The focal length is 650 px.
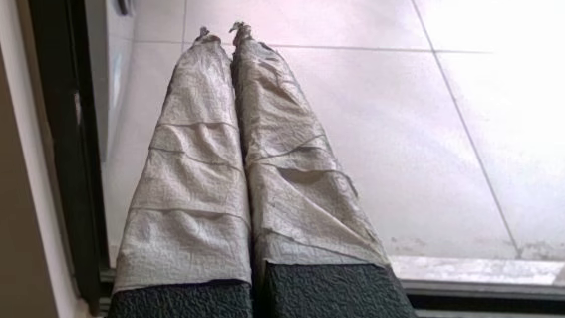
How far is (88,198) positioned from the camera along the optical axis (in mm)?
862

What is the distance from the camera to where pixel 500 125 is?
1.618 meters

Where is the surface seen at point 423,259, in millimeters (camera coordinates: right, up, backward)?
(253, -184, -1294)

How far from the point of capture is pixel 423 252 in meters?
1.309

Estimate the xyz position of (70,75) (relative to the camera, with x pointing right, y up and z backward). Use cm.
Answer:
(-23.9, 9.4, -69.8)

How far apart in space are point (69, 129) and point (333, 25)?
4.023 feet

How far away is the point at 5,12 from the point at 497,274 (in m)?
1.022

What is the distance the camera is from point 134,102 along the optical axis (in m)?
1.585

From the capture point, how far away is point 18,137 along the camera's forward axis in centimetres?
63.3

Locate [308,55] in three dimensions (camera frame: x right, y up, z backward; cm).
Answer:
(6.3, 27.9, -175.0)

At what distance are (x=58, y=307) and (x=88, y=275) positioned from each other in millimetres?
133

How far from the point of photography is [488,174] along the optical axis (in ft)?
4.879

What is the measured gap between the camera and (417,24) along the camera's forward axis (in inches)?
75.46

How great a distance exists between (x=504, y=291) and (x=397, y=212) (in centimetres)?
24.2

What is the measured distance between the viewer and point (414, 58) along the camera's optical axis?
178.8 centimetres

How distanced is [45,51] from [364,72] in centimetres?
115.5

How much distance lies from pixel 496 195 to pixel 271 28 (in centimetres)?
74.7

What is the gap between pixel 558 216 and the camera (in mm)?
1420
